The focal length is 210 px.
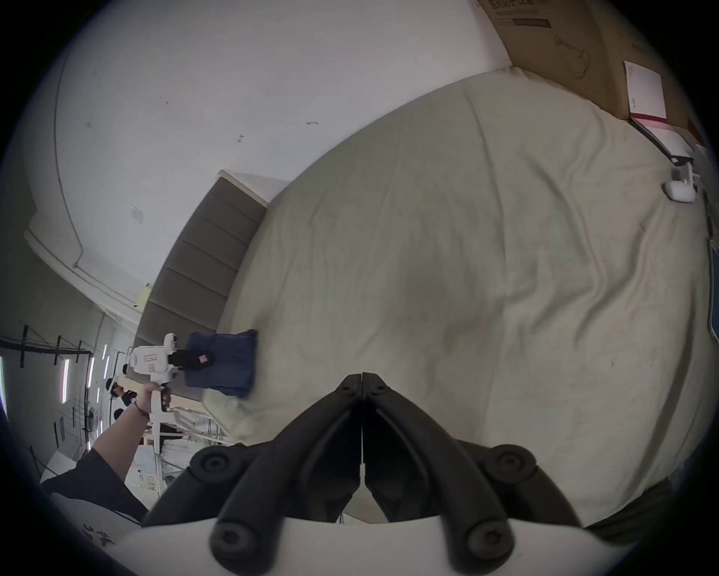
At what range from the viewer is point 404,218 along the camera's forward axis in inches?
13.84

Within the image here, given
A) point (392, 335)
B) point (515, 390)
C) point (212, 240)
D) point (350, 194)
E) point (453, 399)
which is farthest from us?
point (212, 240)

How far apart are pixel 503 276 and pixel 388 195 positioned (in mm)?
290

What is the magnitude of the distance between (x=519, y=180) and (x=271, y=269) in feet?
2.136

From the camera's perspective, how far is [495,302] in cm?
20.5

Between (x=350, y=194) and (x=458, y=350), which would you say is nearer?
(x=458, y=350)

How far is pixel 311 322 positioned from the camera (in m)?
0.387

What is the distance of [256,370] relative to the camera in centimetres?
44.2

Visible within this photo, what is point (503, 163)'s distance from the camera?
0.263 metres

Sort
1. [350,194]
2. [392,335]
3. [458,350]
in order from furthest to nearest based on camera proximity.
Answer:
[350,194] > [392,335] > [458,350]

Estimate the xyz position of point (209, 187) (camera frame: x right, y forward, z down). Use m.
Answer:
(-0.980, 1.066, -0.658)

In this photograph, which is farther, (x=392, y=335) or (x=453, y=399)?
(x=392, y=335)

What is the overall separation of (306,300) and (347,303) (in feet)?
0.385

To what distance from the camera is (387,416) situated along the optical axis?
7.3cm

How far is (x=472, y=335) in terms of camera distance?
208mm

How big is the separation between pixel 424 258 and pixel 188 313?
93.6 centimetres

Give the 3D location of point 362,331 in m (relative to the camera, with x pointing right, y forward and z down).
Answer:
(0.005, 0.304, 0.063)

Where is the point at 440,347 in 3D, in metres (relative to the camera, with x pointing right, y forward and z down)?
(0.093, 0.225, 0.067)

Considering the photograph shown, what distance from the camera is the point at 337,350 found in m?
0.317

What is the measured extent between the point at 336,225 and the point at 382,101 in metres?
0.683

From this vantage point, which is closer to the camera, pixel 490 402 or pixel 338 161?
pixel 490 402

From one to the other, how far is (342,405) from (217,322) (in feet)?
3.188

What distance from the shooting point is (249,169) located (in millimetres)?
984
